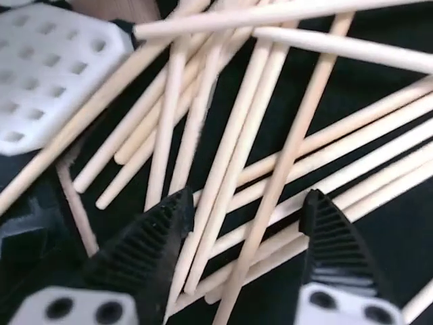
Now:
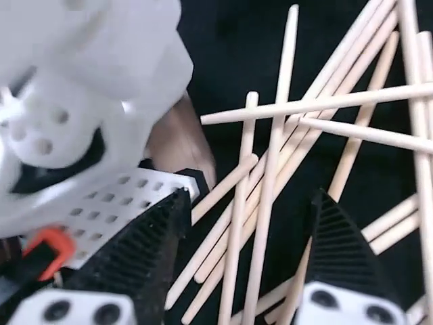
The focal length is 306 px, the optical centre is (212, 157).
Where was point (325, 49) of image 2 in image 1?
out of view
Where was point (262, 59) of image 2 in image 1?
out of view
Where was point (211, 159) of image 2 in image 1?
[153, 14]
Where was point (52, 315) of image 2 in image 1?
on the gripper
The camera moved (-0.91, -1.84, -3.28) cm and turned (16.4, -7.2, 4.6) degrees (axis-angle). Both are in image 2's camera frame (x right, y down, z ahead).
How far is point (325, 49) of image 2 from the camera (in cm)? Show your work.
In image 1: out of view, so can't triangulate
Estimated depth ≈ 15.7 cm
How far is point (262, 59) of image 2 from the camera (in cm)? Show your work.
In image 1: out of view, so can't triangulate
Estimated depth ≈ 16.2 cm
